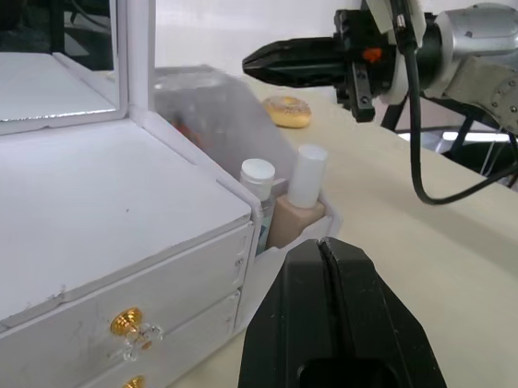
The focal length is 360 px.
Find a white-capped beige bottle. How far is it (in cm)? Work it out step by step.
Location: (298, 208)
Opposite edges: (292, 240), (313, 145)
Size in the image = √((313 - 292)² + (240 - 145)²) = 97 px
True size ≈ 7.6 cm
Depth = focal length · true size / size in the image = 360 · 7.6 / 97 = 28.2 cm
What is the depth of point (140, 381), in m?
0.19
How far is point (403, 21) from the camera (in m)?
0.21
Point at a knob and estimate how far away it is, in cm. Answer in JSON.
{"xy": [140, 334], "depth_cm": 16.6}
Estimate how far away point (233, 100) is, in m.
0.34
